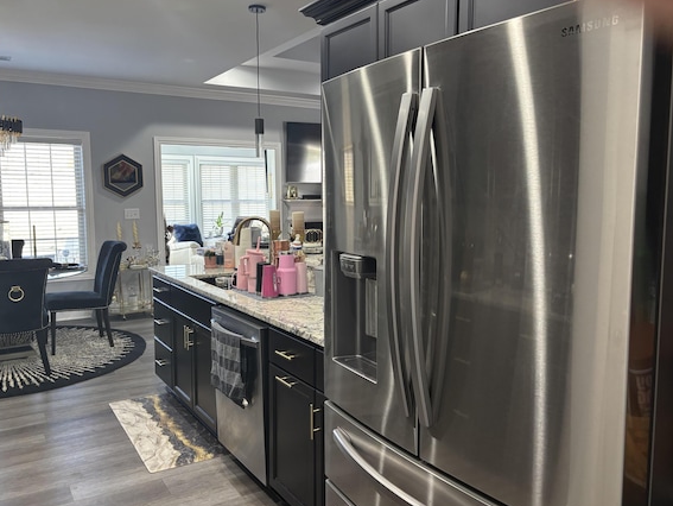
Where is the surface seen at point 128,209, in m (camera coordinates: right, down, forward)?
(-2.49, -0.52, 6.86)

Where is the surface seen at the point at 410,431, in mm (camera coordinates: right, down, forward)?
(198, 480, 1543)

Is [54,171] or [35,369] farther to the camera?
[54,171]

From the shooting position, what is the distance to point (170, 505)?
103 inches

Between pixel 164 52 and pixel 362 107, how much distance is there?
13.7 ft

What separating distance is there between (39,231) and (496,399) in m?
6.39

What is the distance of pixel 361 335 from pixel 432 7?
99 cm

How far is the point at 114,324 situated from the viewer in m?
6.27

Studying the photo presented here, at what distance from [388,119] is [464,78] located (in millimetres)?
280

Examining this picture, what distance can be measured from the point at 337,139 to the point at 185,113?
5855 millimetres

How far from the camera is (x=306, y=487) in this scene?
2.24 meters

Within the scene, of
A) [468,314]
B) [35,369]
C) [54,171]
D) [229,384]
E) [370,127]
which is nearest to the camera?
[468,314]

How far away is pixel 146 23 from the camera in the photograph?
432 centimetres

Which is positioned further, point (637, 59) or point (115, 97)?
point (115, 97)

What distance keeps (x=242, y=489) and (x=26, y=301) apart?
102 inches

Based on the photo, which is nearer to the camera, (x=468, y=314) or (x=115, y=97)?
(x=468, y=314)

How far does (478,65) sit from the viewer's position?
1.24m

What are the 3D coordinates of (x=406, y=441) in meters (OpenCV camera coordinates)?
(0.19, 0.51, 1.56)

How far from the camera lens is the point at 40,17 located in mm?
4144

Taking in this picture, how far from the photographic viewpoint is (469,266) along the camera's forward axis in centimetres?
130

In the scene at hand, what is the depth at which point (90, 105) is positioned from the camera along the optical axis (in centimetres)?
650

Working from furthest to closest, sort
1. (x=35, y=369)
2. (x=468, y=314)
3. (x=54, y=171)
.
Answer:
(x=54, y=171)
(x=35, y=369)
(x=468, y=314)

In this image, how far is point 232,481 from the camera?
2826 mm
